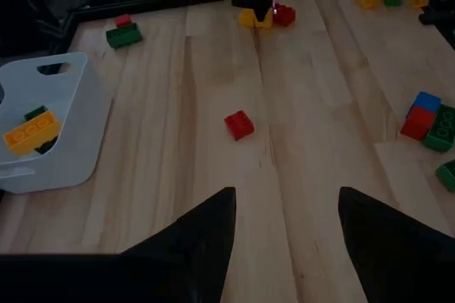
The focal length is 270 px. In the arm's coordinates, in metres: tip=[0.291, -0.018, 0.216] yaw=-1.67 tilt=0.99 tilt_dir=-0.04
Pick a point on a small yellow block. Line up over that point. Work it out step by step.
Small yellow block: pixel (39, 130)
Spot straight below the gripper: (296, 296)
Error right in the image ≈ -0.336 m
Error up in the image ≈ 0.194 m
Image right, in the arm's axes = (cos(yaw), sin(yaw)) = (cos(-1.67), sin(-1.67)) = (-0.099, -0.995)
Image up, in the arm's axes = (-sin(yaw), cos(yaw)) = (0.995, -0.099)
Move = error right × image right + error up × image up = -0.336 × (-0.099, -0.995) + 0.194 × (0.995, -0.099) = (0.226, 0.315) m
New position = tip + move = (0.291, -0.018) + (0.226, 0.315) = (0.517, 0.297) m
Length of the move = √(0.226² + 0.315²) = 0.388 m
Lined up to begin with (within 0.02 m)? 0.388 ≥ 0.02, so no
